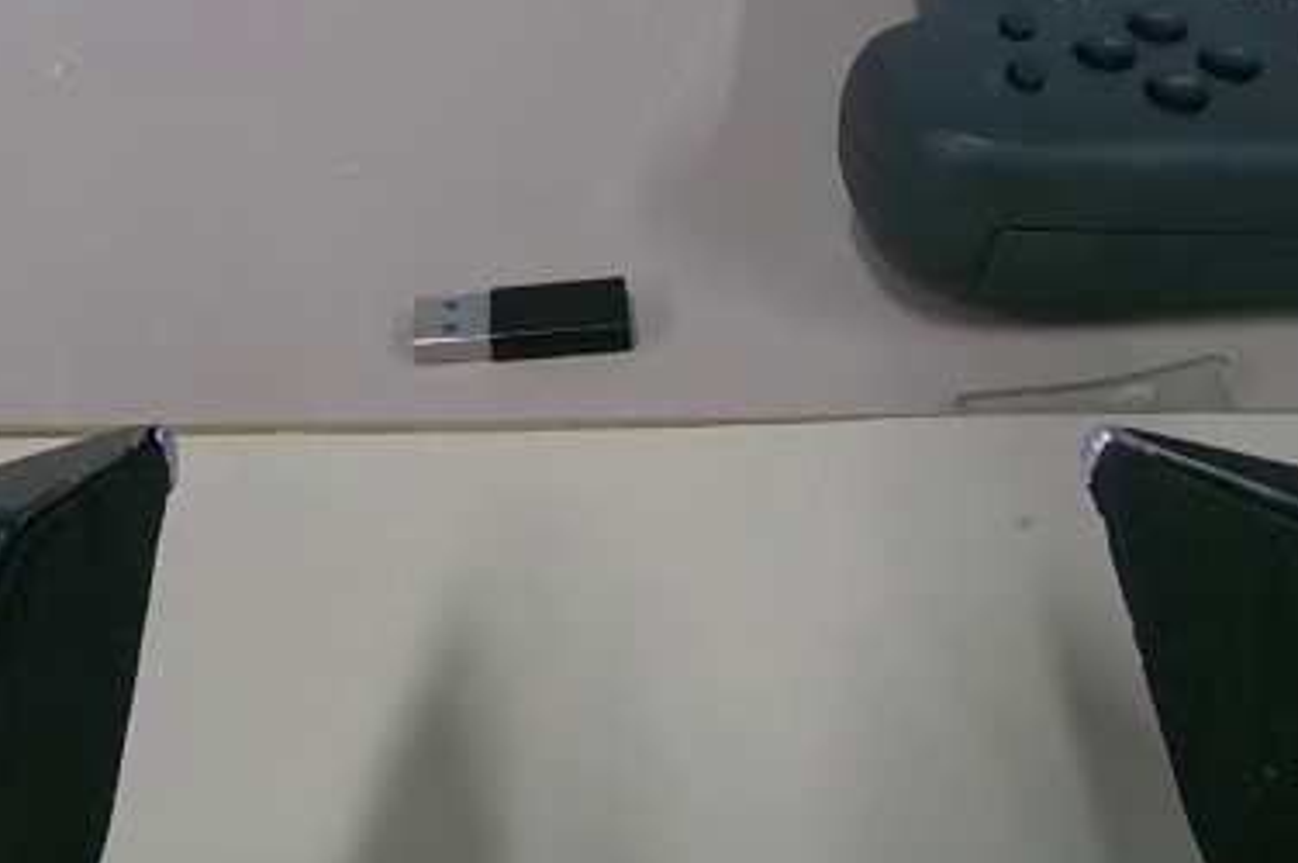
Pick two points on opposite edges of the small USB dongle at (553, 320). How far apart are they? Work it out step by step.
Physical size ≈ 3.5 cm
Edge pixels: (407, 333), (634, 313)
Size in pixels = √((634 - 407)² + (333 - 313)²) = 228 px
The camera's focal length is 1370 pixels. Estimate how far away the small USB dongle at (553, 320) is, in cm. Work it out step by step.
Distance from the camera = focal length · physical size / size in pixels = 1370 · 3.5 / 228 = 21.0 cm
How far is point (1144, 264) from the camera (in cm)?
18.3
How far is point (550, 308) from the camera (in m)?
0.207
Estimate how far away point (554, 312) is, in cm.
20.6
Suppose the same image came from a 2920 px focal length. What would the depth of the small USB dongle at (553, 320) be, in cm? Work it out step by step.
Distance from the camera = focal length · physical size / size in pixels = 2920 · 3.5 / 228 = 44.8 cm
